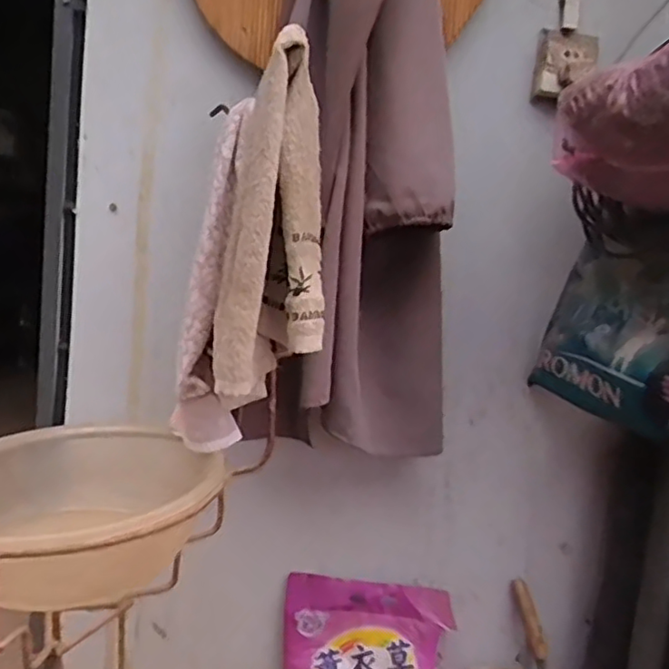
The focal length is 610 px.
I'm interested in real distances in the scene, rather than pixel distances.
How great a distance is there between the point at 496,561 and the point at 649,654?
0.266 m

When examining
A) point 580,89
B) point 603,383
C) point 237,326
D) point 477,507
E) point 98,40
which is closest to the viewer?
point 237,326

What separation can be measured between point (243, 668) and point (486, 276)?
2.703ft

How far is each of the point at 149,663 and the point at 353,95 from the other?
0.999 m

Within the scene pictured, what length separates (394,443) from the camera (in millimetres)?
911

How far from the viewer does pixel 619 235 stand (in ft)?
2.802

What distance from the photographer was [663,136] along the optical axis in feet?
2.105

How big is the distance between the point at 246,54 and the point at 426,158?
34.7cm

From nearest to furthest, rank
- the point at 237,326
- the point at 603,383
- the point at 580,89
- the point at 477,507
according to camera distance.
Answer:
the point at 237,326, the point at 580,89, the point at 603,383, the point at 477,507

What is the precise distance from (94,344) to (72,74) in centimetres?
42.6

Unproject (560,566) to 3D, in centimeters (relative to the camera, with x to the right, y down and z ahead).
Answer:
(40.4, 41.5, 108.7)

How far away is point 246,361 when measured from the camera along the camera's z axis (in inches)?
24.98

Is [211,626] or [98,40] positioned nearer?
[98,40]

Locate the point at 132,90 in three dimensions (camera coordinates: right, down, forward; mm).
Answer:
(-322, -391, 989)

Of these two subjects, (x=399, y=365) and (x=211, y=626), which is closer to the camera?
(x=399, y=365)

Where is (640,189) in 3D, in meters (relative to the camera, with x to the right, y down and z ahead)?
(0.379, -0.180, 0.747)

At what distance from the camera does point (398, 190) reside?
839mm

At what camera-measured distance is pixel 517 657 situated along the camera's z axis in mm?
1080

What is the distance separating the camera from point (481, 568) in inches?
42.92

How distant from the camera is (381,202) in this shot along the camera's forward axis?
0.855 metres

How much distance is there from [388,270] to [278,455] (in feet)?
1.237

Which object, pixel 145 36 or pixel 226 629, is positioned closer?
pixel 145 36

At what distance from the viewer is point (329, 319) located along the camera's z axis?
2.822 feet
